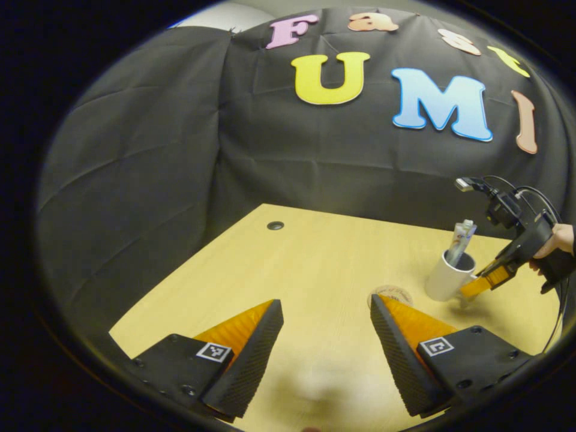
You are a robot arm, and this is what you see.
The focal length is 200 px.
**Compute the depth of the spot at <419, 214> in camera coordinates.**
592 millimetres

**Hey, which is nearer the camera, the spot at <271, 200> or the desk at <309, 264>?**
The desk at <309, 264>

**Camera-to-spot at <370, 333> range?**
259 millimetres

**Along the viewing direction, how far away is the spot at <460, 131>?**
399 millimetres

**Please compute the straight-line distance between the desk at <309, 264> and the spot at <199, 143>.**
774 millimetres

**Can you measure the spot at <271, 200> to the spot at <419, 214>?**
619 millimetres

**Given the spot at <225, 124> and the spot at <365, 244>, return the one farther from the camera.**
The spot at <225, 124>

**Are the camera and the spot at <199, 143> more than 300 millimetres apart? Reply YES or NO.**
YES

